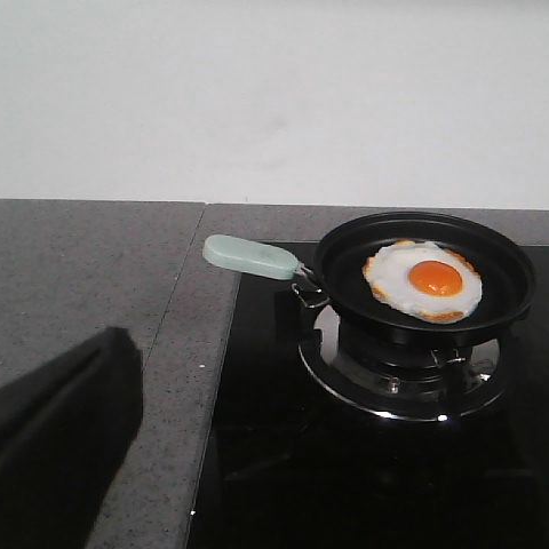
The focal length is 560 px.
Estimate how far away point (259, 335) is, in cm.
47.6
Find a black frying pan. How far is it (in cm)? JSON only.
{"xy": [351, 254], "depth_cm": 46.3}
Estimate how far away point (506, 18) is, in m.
0.597
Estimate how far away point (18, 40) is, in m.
0.589
